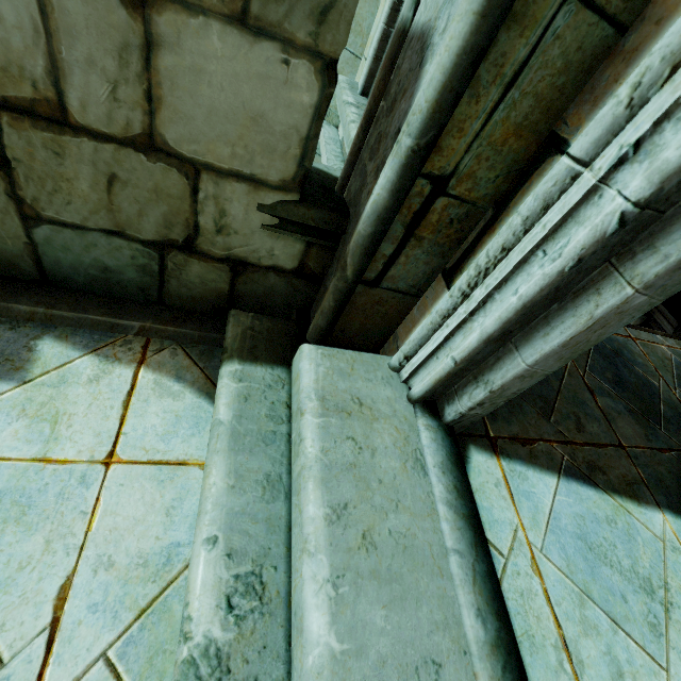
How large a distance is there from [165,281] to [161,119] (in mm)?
727

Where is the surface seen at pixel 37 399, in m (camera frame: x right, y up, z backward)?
(-1.18, -0.23, -1.33)

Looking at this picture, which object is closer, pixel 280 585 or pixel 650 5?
pixel 650 5

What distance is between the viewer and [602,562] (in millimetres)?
1396

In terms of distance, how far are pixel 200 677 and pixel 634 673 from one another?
1436 mm

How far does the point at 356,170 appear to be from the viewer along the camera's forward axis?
1.44m

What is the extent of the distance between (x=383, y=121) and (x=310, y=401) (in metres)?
1.05

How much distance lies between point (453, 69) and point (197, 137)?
799mm

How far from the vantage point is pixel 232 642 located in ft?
3.08

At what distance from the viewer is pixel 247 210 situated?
1343 mm

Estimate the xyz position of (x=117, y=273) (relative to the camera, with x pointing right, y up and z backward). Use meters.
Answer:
(-1.01, 0.30, -1.54)

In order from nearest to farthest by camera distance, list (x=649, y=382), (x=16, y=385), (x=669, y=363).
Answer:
1. (x=16, y=385)
2. (x=649, y=382)
3. (x=669, y=363)

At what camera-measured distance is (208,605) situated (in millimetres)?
966

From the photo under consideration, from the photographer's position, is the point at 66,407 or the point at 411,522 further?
the point at 66,407

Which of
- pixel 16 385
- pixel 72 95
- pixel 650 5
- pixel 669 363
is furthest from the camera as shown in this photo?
pixel 669 363

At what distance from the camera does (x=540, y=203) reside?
2.88 feet

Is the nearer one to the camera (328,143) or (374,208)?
(374,208)

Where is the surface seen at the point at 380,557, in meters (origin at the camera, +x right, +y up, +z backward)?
(0.12, -0.65, -1.02)

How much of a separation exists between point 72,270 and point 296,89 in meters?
1.23

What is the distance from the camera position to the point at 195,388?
5.18 feet

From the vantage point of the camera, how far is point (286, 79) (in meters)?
1.02

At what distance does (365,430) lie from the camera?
4.12ft

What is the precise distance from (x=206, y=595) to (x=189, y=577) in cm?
8
